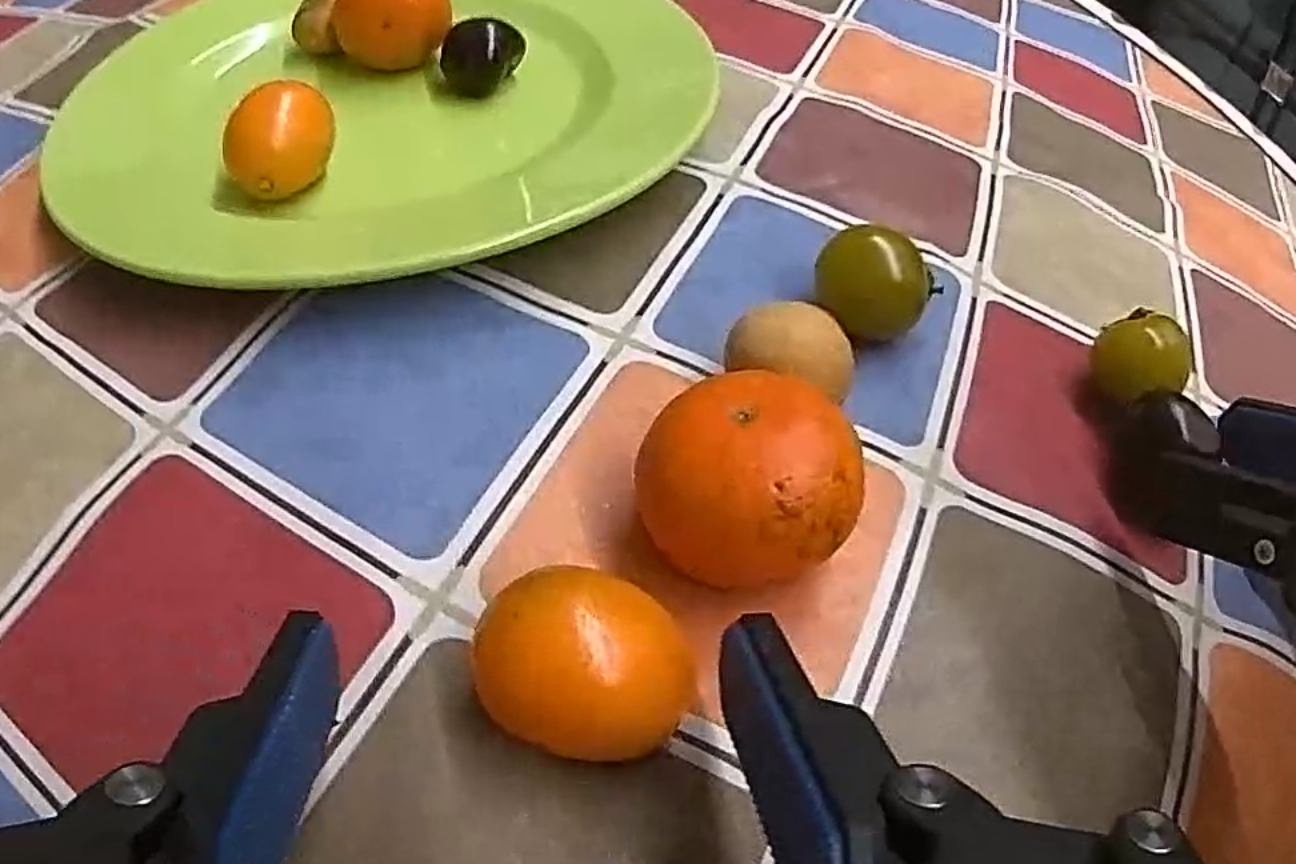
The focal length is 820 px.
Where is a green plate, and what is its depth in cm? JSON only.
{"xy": [606, 152], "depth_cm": 20.9}
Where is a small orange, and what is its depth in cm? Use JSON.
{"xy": [584, 662], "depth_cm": 11.4}
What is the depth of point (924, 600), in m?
0.144
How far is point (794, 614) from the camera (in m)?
0.144
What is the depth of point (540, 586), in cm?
12.1
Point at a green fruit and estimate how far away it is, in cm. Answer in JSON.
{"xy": [872, 283], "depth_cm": 17.3}
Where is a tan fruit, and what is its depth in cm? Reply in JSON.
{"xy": [788, 351], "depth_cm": 15.5}
